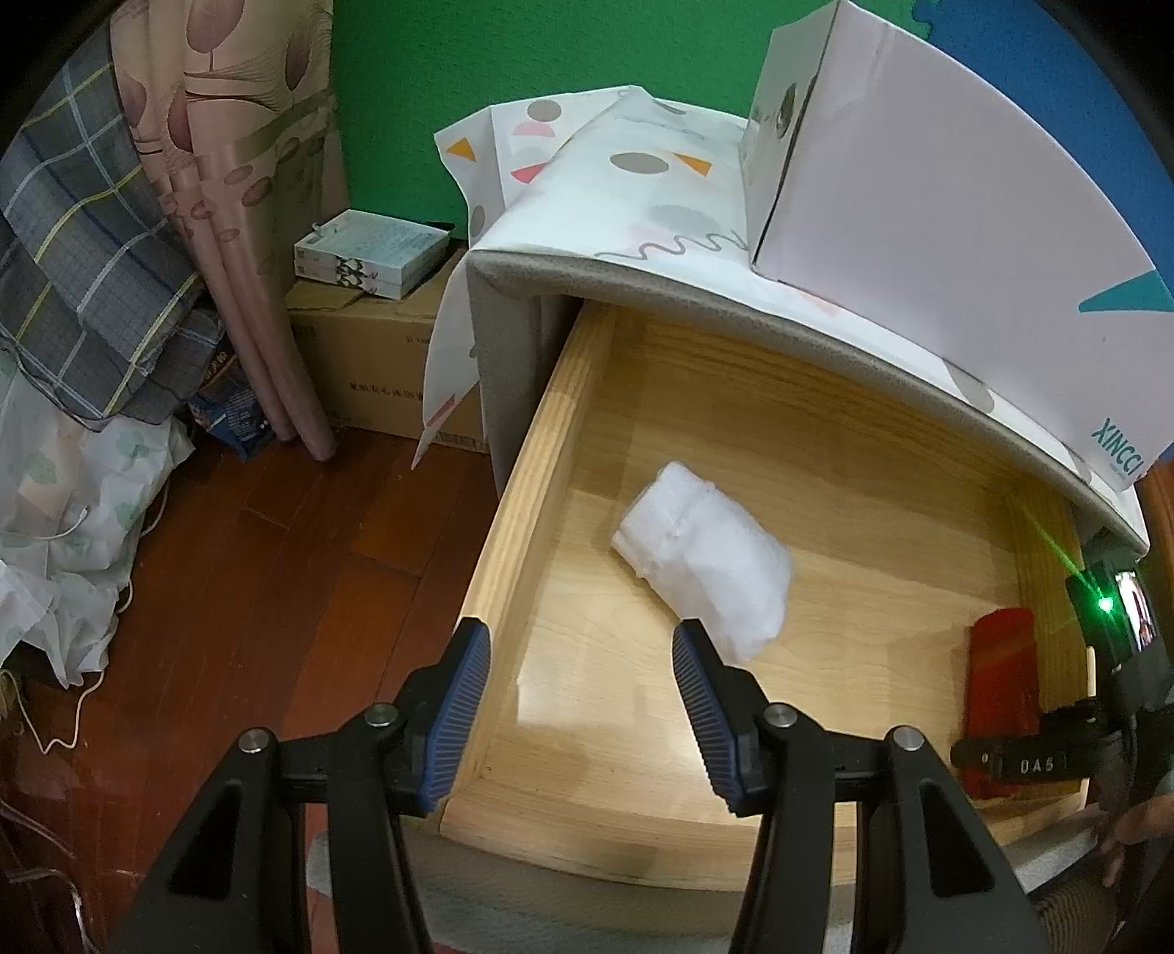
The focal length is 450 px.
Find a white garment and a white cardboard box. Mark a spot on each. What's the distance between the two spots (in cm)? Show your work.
White garment: pixel (687, 538), depth ≈ 19.7 cm
White cardboard box: pixel (907, 197), depth ≈ 9.1 cm
Gap across the image ≈ 13.0 cm
Depth gap = 19.7 - 9.1 = 10.6 cm
Distance = √(gap across the image² + depth gap²) = √(13.0² + 10.6²) = 16.8 cm
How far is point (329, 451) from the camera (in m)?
0.571
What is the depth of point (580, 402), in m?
0.202
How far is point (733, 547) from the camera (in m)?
0.194
